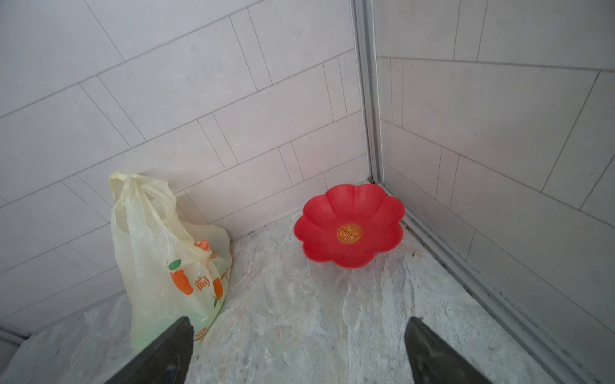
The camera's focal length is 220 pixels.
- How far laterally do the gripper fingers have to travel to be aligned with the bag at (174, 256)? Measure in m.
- left by 0.252 metres
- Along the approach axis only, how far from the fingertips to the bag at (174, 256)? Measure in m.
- 0.276 metres
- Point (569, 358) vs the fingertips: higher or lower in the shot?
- lower
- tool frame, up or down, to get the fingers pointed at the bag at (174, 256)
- down
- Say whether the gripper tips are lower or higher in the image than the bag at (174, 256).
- lower
